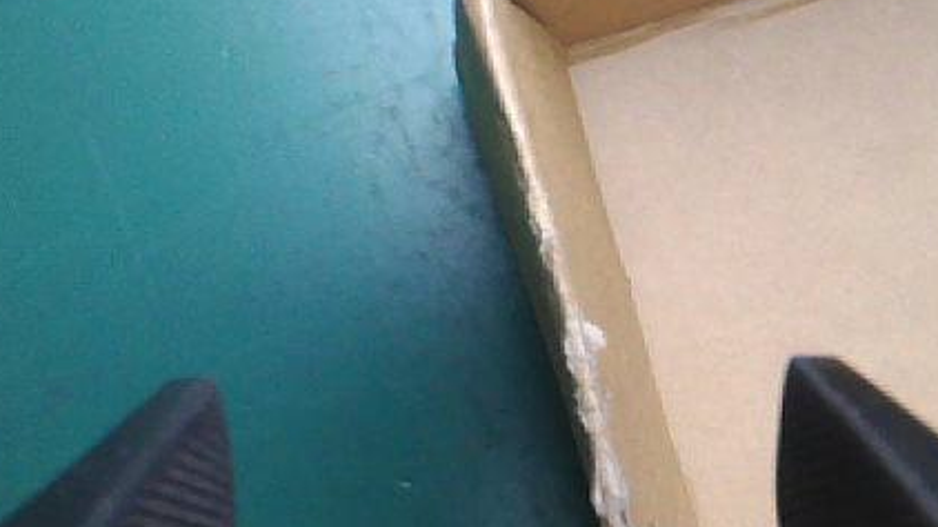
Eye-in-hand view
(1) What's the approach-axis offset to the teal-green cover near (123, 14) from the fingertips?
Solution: around 0.176 m
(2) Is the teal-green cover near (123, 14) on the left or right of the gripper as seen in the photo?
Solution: left
